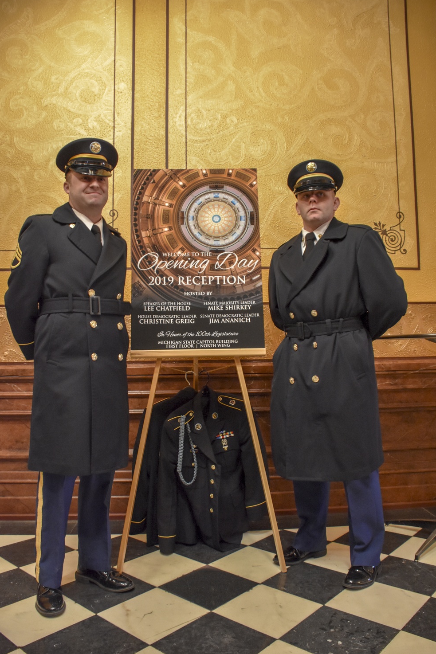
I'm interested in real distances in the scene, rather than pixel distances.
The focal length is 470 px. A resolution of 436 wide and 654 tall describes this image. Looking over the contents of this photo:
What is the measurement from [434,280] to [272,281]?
1.28 meters

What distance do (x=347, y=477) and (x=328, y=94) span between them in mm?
2398

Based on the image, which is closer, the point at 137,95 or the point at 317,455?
the point at 317,455

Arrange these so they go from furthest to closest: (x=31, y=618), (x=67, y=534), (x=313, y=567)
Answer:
(x=67, y=534)
(x=313, y=567)
(x=31, y=618)

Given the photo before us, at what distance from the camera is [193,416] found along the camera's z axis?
2493mm

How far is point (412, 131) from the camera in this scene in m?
3.06

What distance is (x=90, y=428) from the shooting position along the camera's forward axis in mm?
1858

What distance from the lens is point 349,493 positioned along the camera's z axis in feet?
6.73

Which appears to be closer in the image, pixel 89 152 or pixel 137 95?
pixel 89 152

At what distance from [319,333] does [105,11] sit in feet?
8.33

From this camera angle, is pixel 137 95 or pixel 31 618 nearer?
pixel 31 618

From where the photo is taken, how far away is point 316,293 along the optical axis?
6.81 feet

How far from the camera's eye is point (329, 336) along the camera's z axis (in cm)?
205

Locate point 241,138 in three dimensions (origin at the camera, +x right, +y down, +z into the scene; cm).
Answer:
(15, -120, 300)

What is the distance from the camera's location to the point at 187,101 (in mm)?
2997

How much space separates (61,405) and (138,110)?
2022mm

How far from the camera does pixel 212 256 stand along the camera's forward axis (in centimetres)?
227

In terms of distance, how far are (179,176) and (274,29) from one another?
152 centimetres

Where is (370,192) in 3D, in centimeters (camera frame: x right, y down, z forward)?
(97, -86, 302)

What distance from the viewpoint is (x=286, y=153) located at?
3.01 m

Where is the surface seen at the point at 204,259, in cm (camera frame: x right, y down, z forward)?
(-6, -33, 227)

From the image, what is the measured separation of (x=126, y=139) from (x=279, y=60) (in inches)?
43.8

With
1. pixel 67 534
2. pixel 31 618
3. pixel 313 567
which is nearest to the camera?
pixel 31 618
